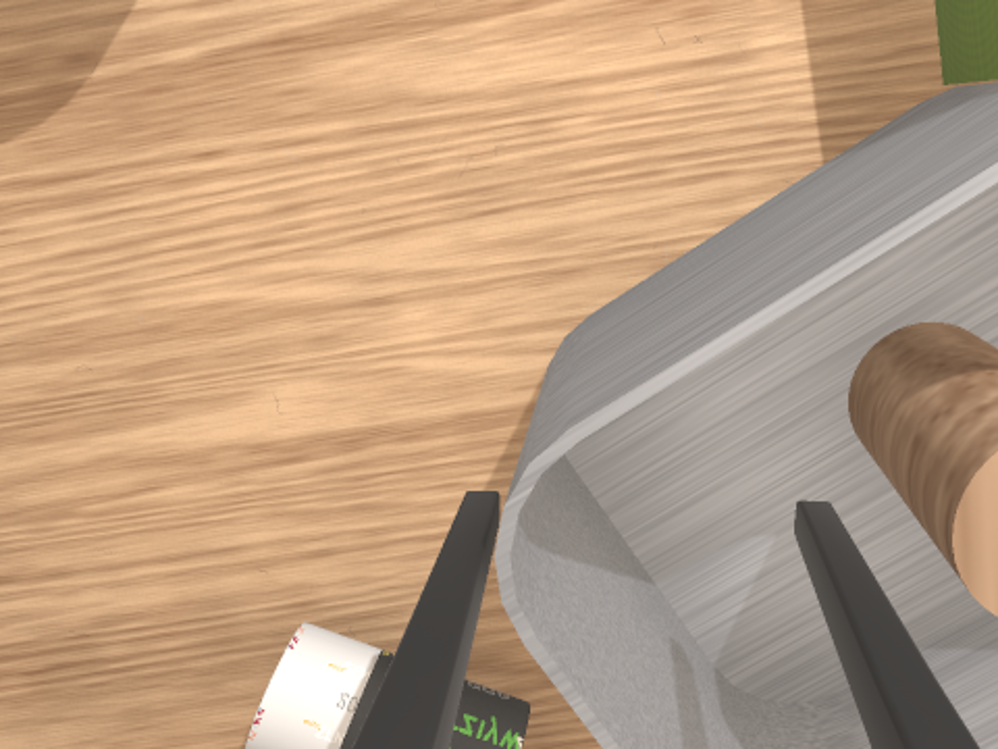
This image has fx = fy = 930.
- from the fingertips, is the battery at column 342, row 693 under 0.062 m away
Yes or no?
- no
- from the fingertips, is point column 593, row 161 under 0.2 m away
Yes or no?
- yes
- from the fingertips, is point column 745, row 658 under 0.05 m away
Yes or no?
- no
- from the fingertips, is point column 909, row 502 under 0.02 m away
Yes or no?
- no
